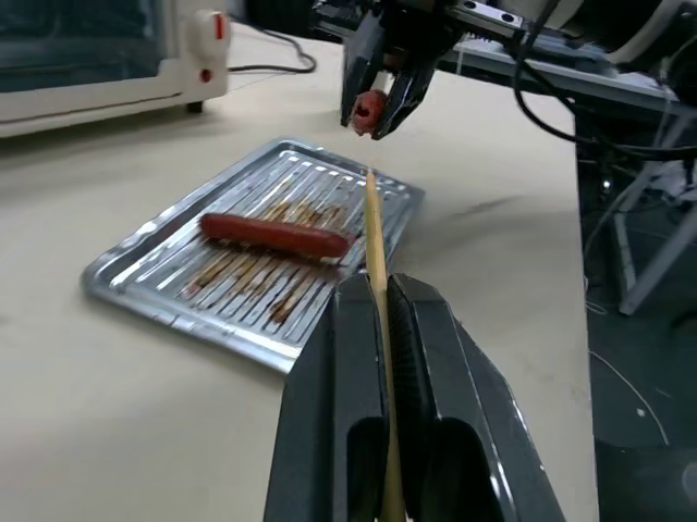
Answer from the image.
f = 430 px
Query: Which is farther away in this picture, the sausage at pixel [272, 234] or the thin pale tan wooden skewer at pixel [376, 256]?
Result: The sausage
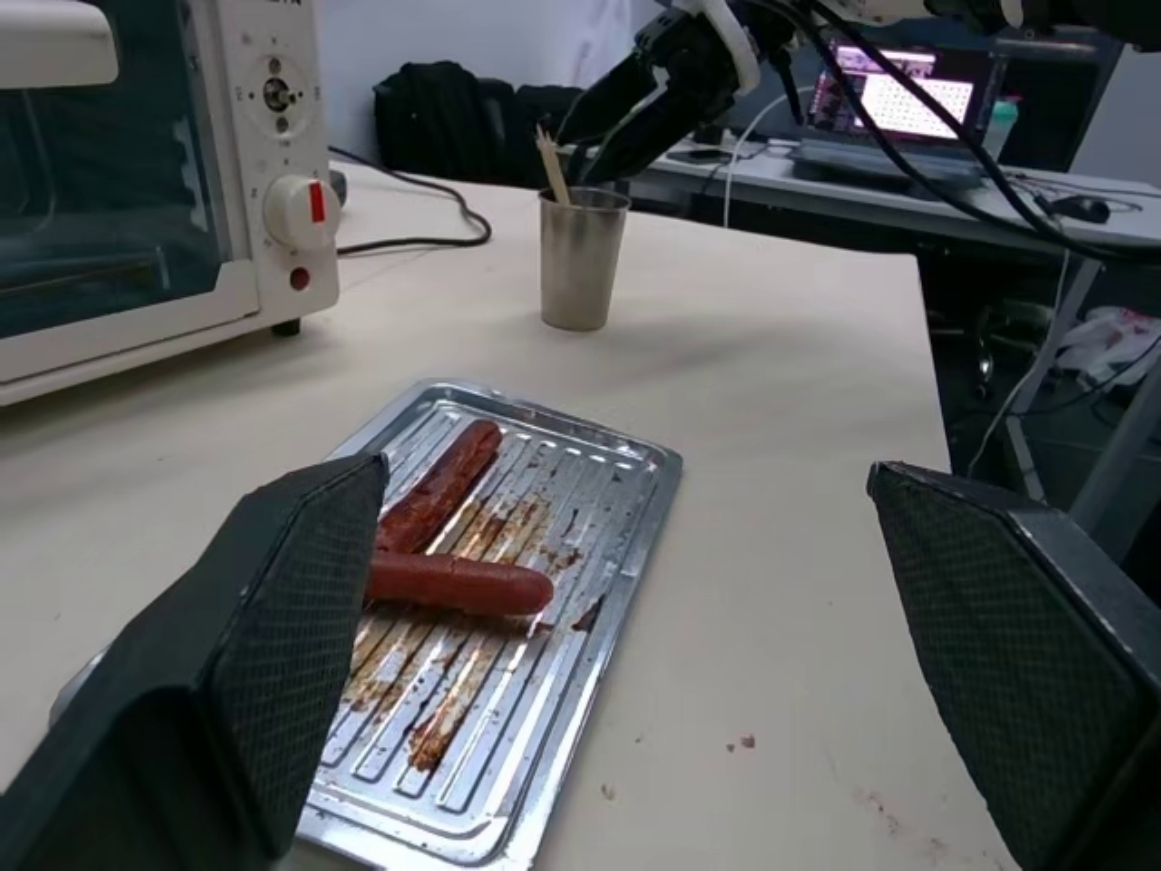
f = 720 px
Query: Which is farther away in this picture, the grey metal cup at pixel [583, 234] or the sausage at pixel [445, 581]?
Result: The grey metal cup
